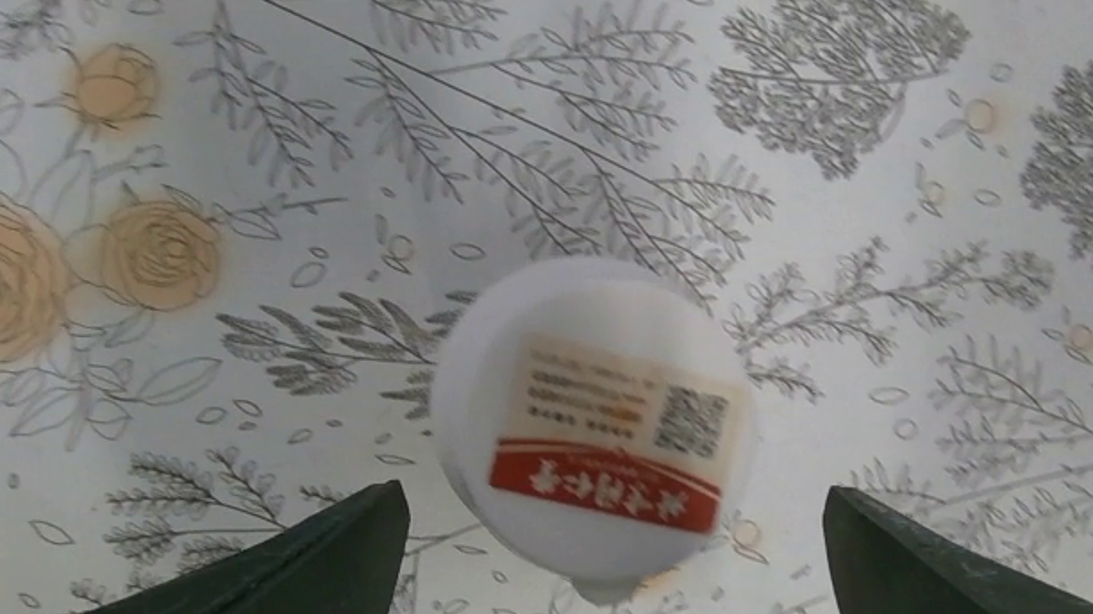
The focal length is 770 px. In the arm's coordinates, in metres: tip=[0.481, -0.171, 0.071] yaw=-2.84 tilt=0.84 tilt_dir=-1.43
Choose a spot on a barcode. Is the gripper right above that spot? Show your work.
Barcode: pixel (690, 427)
Going straight down, the gripper lands at: (612, 504)
Gap right in the image ~ 0.002 m
Gap up in the image ~ 0.019 m
Image right, in the arm's axes = (cos(yaw), sin(yaw)) = (cos(-2.84), sin(-2.84)) = (-0.955, -0.297)
Image up, in the arm's axes = (-sin(yaw), cos(yaw)) = (0.297, -0.955)
Move = gap right * image right + gap up * image up = 0.002 * (-0.955, -0.297) + 0.019 * (0.297, -0.955) = (0.004, -0.019) m
New position = tip + move = (0.481, -0.171) + (0.004, -0.019) = (0.485, -0.190) m
Distance to move = sqrt(0.004**2 + (-0.019)**2) = 0.019 m
Lined up (within 0.02 m)? 0.019 < 0.02, so yes
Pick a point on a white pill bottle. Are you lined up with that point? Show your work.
White pill bottle: pixel (590, 389)
Going straight down, the gripper lands at: (612, 504)
Gap right in the image ~ -0.011 m
Gap up in the image ~ 0.024 m
Image right, in the arm's axes = (cos(yaw), sin(yaw)) = (cos(-2.84), sin(-2.84)) = (-0.955, -0.297)
Image up, in the arm's axes = (-sin(yaw), cos(yaw)) = (0.297, -0.955)
Move = gap right * image right + gap up * image up = -0.011 * (-0.955, -0.297) + 0.024 * (0.297, -0.955) = (0.018, -0.020) m
New position = tip + move = (0.481, -0.171) + (0.018, -0.020) = (0.499, -0.191) m
Distance to move = sqrt(0.018**2 + (-0.020)**2) = 0.027 m
Lined up (within 0.02 m)? 0.027 >= 0.02, so no
